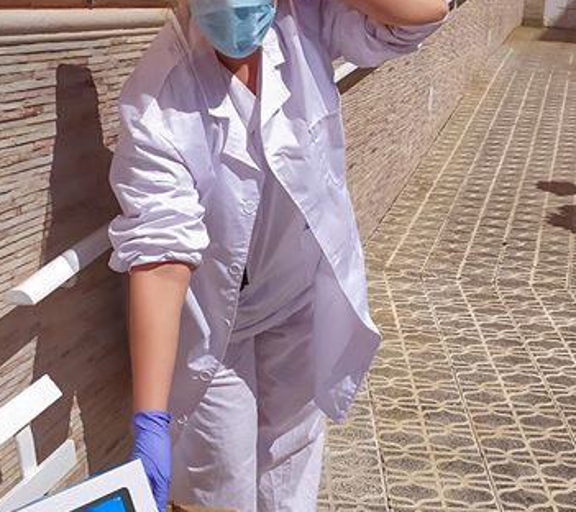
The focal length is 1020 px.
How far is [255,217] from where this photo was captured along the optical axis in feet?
6.73

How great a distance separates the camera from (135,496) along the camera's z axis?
166cm

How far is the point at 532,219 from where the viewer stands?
20.0ft

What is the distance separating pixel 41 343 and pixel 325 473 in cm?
141

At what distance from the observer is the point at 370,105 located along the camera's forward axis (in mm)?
4979

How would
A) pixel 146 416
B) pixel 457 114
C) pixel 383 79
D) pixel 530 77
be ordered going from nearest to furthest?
pixel 146 416
pixel 383 79
pixel 457 114
pixel 530 77

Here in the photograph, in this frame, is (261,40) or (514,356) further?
(514,356)

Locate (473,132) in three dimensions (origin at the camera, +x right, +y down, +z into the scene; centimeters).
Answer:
(154, -103, 831)

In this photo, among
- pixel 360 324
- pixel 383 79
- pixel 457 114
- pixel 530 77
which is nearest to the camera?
pixel 360 324

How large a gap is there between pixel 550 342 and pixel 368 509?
159 cm

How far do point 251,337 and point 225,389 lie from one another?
13cm

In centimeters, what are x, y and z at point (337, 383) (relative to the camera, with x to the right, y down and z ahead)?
(11, 29, 231)

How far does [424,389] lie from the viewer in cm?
382

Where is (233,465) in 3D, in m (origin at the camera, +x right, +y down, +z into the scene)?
(-0.11, 0.45, 2.24)

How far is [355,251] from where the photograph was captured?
2246 millimetres

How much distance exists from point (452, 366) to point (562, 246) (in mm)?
1896

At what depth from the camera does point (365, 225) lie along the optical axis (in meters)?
5.26

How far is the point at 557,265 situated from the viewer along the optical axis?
210 inches

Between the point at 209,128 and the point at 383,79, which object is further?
the point at 383,79

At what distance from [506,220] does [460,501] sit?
10.5 ft

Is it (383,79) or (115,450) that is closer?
(115,450)

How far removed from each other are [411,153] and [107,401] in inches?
177

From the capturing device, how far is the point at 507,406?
3700mm
